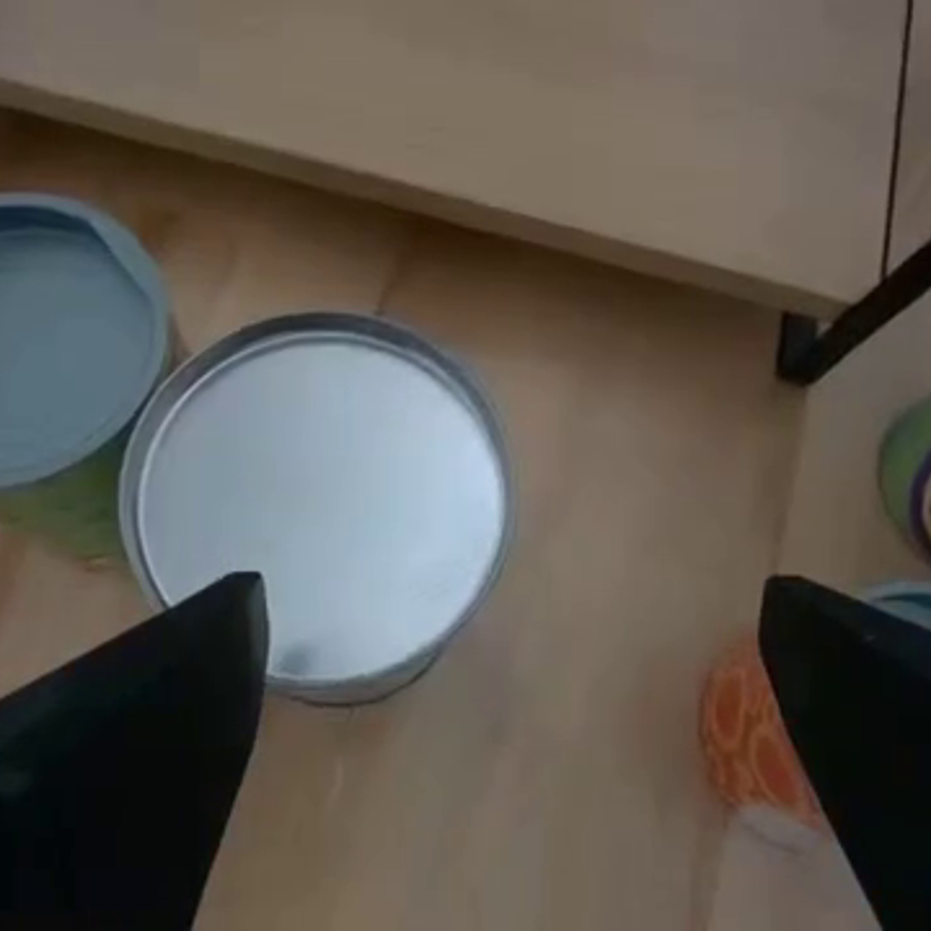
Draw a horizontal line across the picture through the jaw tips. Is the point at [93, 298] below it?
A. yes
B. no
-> B.
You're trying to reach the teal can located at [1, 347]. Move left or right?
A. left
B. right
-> A.
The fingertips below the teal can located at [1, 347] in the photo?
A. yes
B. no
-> A.
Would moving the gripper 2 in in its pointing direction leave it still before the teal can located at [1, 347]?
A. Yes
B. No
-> A.
